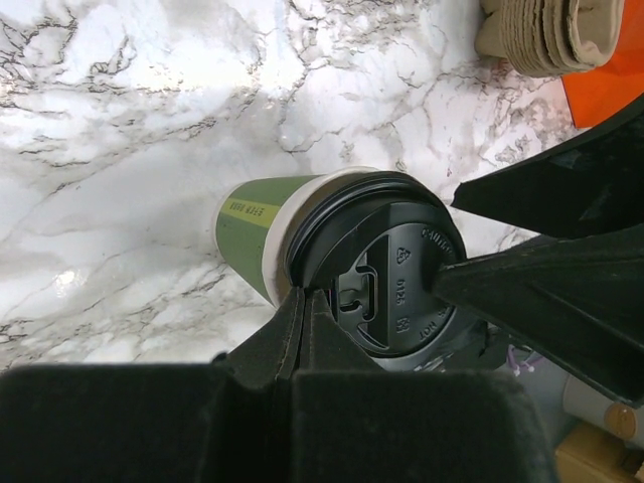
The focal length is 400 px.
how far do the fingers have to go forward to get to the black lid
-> 0.023 metres
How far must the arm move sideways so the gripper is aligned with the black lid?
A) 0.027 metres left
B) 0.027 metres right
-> B
